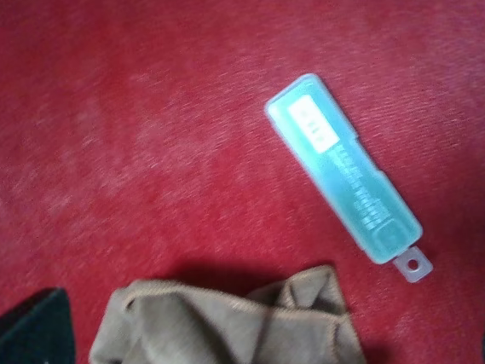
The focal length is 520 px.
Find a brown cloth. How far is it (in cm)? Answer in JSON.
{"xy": [171, 338], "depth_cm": 27.3}
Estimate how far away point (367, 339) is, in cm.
35.0
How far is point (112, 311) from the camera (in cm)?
31.9
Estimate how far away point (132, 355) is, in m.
0.286
